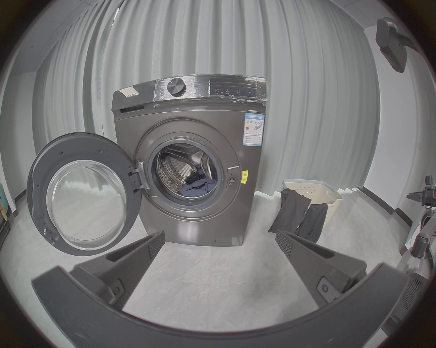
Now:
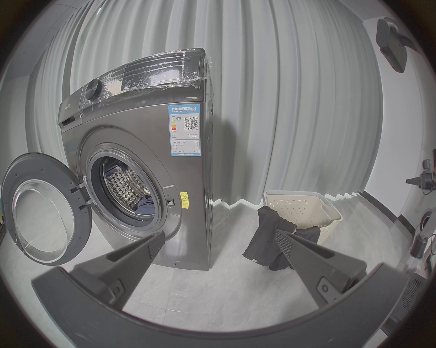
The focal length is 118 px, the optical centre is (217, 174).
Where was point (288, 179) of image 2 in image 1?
[296, 173]
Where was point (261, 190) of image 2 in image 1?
[275, 182]
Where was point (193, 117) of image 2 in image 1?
[260, 122]
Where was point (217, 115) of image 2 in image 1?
hidden
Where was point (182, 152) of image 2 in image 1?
[250, 143]
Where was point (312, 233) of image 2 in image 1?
[322, 208]
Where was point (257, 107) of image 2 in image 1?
[274, 112]
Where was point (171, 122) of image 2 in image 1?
[246, 123]
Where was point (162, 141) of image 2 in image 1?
[237, 135]
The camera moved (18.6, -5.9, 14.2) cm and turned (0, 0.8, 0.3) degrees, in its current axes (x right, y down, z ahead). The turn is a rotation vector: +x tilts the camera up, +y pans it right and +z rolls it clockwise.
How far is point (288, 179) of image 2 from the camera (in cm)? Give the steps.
In image 1: (296, 173)
Lens distortion: too large to triangulate
Estimated depth ~ 97.5 cm
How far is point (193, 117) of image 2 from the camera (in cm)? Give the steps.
In image 1: (260, 122)
Lens distortion: too large to triangulate
Estimated depth ~ 22.4 cm
